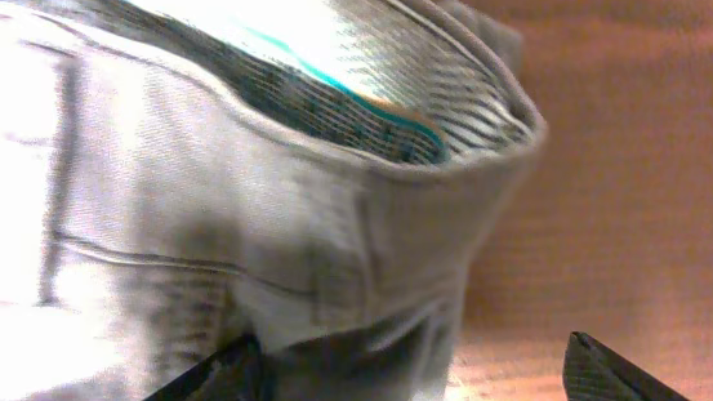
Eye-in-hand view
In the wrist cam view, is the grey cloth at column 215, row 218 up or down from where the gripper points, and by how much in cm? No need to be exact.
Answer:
Up by 2 centimetres.
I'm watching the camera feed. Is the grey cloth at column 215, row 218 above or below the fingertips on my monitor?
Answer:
Above.
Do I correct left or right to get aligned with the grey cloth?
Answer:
Left.
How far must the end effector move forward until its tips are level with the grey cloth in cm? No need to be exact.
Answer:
3 centimetres.
